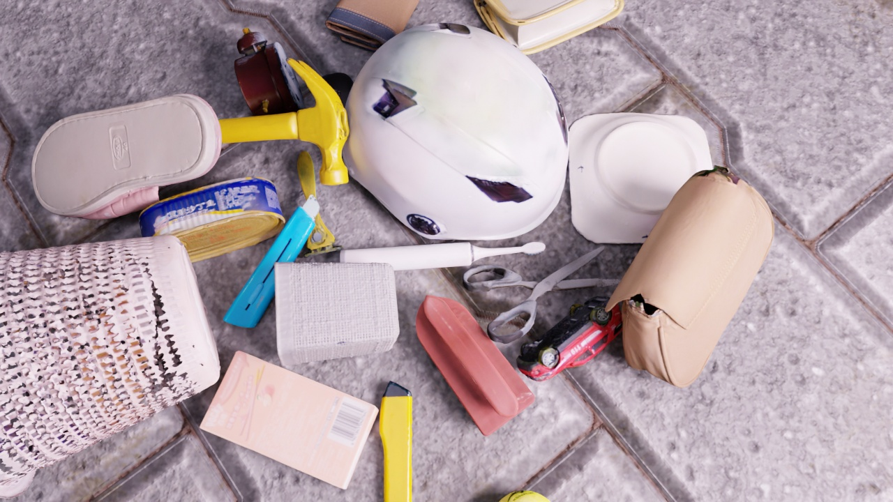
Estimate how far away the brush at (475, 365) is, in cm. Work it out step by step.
Edge pixels: (425, 296), (513, 417)
True span across the view ≈ 14.9 cm
Span in pixels = √((513 − 425)² + (417 − 296)²) = 150 px
Focal length ≈ 640 px
Depth = focal length × true span ÷ span in pixels = 640 × 14.9 ÷ 150 = 63.6 cm
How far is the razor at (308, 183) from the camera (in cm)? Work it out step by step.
Edge pixels: (307, 151), (314, 254)
True span across the view ≈ 11.5 cm
Span in pixels = √((314 − 307)² + (254 − 151)²) = 103 px
Depth = focal length × true span ÷ span in pixels = 640 × 11.5 ÷ 103 = 71.5 cm
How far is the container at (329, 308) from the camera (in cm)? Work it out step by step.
Edge pixels: (275, 314), (398, 314)
True span across the view ≈ 12.2 cm
Span in pixels = 398 − 275 = 123 px
Depth = focal length × true span ÷ span in pixels = 640 × 12.2 ÷ 123 = 63.5 cm
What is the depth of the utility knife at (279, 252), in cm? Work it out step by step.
Edge pixels: (318, 203), (236, 325)
True span across the view ≈ 15.7 cm
Span in pixels = √((318 − 236)² + (325 − 203)²) = 147 px
Depth = focal length × true span ÷ span in pixels = 640 × 15.7 ÷ 147 = 68.4 cm
